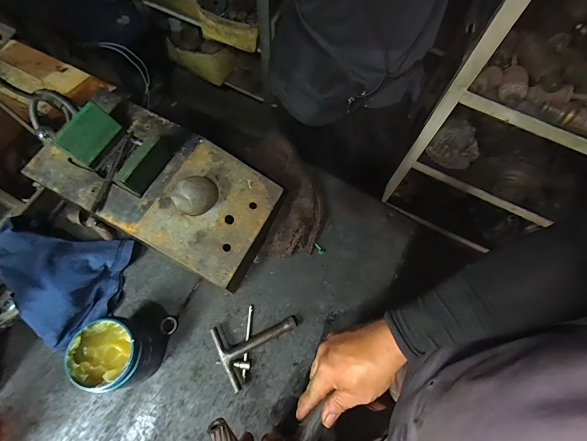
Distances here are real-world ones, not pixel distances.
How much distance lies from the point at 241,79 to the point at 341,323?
1.31m

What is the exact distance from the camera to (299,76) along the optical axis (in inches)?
24.28

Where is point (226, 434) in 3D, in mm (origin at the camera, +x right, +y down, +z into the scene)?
(-73, 236, 365)

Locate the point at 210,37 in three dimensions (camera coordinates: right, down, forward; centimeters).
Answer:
(-33.1, -73.0, 132.0)

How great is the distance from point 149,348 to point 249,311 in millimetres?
153

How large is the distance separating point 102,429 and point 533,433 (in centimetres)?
52.8

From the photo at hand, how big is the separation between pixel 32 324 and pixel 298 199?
432 millimetres

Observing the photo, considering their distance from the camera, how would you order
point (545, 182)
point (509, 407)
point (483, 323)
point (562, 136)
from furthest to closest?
point (545, 182)
point (562, 136)
point (483, 323)
point (509, 407)

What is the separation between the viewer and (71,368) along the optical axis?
1.359 ft

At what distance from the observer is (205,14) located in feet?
3.98

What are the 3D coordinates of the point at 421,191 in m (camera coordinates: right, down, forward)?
(0.494, -0.111, 1.274)

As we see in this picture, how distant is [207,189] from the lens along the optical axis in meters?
0.47

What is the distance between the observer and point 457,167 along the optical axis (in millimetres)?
1060

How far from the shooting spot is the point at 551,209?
3.552 ft

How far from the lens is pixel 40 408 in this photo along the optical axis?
0.48m

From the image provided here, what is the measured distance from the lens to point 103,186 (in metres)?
0.47

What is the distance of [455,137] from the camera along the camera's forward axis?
0.98 m

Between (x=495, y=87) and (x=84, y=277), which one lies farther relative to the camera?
(x=495, y=87)

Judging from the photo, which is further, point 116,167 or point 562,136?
point 562,136

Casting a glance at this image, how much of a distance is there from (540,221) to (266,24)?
1141 millimetres

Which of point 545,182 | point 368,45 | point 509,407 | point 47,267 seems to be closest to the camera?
point 509,407

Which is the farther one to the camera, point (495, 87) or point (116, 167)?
point (495, 87)

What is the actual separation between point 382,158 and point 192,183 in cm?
55.1
